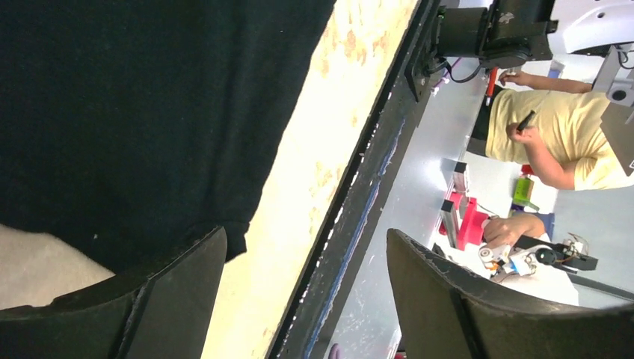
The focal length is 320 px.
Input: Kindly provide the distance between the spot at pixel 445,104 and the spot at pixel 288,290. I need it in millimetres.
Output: 476 mm
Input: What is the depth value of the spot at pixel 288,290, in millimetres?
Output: 310 mm
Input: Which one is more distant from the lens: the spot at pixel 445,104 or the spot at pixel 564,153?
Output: The spot at pixel 564,153
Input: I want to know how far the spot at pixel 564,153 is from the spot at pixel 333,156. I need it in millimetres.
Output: 1426 mm
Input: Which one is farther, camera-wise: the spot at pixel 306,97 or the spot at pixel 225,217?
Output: The spot at pixel 306,97
